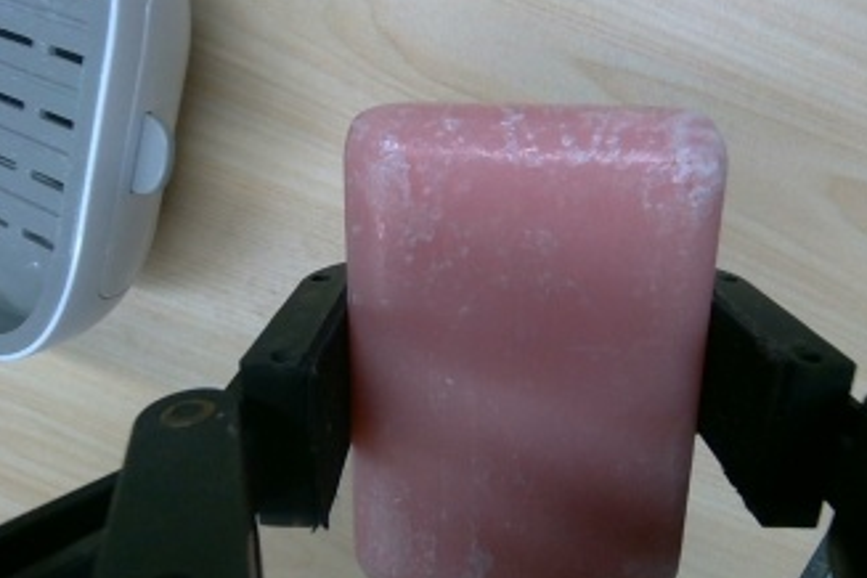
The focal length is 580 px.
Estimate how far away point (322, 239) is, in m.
0.19
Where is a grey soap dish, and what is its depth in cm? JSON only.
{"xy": [49, 27], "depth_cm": 14.7}
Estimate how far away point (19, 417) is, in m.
0.21
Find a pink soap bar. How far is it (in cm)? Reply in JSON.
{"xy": [534, 210], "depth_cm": 7.3}
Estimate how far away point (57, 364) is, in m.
0.21
